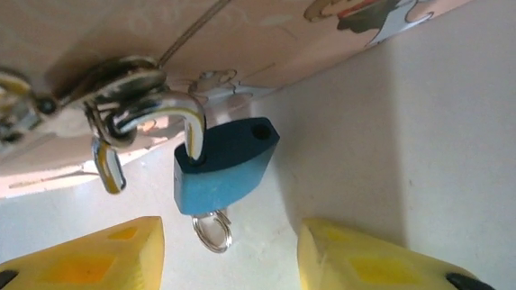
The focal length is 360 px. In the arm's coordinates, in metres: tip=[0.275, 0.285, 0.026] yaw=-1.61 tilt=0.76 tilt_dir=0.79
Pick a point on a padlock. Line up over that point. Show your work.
Padlock: pixel (223, 163)
Where the gripper would land: (259, 221)
Gap right in the picture: about 0.007 m, after correcting for the viewing angle (in raw pixels, the point is left of the landing spot)
Gap up in the picture: about 0.020 m
Picture right, in the arm's axes = (cos(yaw), sin(yaw)) = (cos(-1.61), sin(-1.61)) = (-0.039, -0.999)
Picture up, in the arm's axes = (-sin(yaw), cos(yaw)) = (0.999, -0.039)
Move = gap right * picture right + gap up * picture up = 0.007 * (-0.039, -0.999) + 0.020 * (0.999, -0.039) = (0.020, -0.008) m
Goal = tip + move = (0.275, 0.285) + (0.020, -0.008) = (0.295, 0.277) m
Distance to move = sqrt(0.020^2 + (-0.008)^2) = 0.022 m
Lined up to begin with (within 0.02 m)? 0.022 >= 0.02, so no
